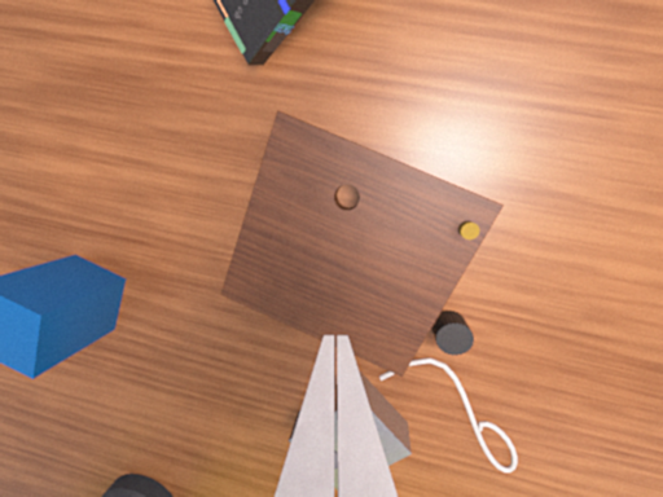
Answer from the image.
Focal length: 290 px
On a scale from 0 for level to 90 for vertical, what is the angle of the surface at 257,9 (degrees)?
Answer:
27 deg.
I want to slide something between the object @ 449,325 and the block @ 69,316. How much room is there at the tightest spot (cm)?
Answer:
27.5 cm.
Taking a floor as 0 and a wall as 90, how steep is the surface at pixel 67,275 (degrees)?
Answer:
90 deg.
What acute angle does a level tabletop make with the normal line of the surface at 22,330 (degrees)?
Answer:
90 deg.
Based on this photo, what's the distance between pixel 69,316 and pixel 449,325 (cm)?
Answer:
29.0 cm.
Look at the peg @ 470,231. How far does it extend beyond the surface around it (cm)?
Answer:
0.8 cm.
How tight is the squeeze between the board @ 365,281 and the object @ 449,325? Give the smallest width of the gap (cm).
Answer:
0.4 cm.
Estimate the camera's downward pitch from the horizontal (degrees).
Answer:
73 deg.
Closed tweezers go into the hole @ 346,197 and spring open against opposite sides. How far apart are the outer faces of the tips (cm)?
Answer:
1.8 cm.
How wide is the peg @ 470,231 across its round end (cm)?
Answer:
1.1 cm.
